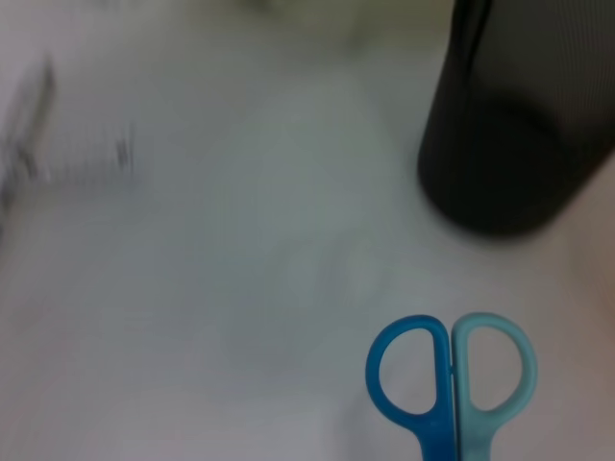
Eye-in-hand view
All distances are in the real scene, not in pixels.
distance between the spot at (580, 314) and the spot at (26, 32) = 335 millimeters
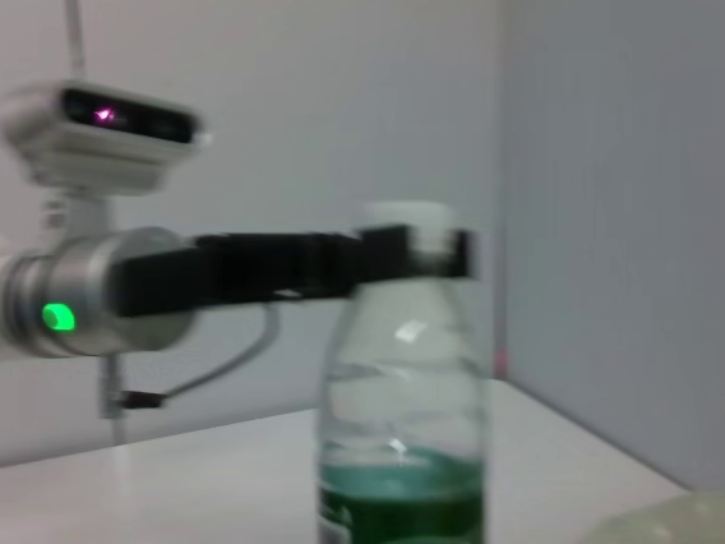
distance between the spot at (148, 457) and the spot at (208, 90) = 335 millimeters
